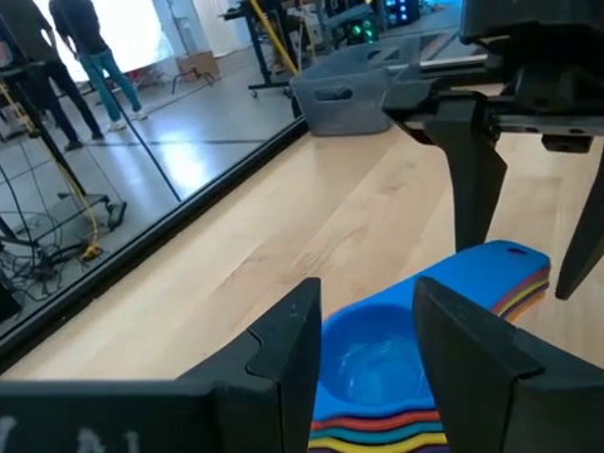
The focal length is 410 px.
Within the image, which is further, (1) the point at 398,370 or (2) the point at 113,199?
(2) the point at 113,199

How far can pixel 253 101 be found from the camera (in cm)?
451.5

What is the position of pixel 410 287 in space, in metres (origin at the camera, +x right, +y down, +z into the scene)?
(0.050, 0.028, 0.185)

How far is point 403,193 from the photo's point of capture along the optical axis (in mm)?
398

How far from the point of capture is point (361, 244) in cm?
34.4

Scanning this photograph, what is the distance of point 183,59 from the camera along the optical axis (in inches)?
201.58

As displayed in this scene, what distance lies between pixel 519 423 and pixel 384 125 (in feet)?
1.680

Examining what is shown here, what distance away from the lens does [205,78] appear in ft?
17.289

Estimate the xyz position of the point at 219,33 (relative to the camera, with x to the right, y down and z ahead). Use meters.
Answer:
(-1.001, -2.368, 5.092)

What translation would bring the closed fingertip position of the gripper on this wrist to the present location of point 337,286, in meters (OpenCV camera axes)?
(0.009, 0.025, 0.200)

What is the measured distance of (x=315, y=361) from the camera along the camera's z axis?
0.089 m

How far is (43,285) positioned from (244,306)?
2.392 m

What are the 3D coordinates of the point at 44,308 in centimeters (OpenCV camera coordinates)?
(-22.0, 7.1, 36.3)

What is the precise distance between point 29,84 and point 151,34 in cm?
249.7

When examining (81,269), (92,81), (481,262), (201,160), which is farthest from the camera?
(92,81)

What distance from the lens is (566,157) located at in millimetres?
372

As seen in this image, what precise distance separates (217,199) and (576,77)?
39.3cm

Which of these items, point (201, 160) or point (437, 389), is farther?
point (201, 160)

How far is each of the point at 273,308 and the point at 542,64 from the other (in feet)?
0.585

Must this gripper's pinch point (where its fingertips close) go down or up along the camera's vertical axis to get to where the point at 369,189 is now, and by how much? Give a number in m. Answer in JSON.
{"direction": "up", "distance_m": 0.059}

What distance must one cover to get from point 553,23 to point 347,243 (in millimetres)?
234

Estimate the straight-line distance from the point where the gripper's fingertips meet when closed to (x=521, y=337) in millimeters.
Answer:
45

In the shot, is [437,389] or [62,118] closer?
[437,389]

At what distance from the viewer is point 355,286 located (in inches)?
11.90

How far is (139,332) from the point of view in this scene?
0.328 meters

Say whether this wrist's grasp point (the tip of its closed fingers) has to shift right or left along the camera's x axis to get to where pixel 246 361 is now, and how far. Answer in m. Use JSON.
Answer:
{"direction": "left", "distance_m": 0.027}

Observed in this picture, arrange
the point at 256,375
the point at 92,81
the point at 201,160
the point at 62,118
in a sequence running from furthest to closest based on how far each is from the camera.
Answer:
the point at 92,81, the point at 62,118, the point at 201,160, the point at 256,375
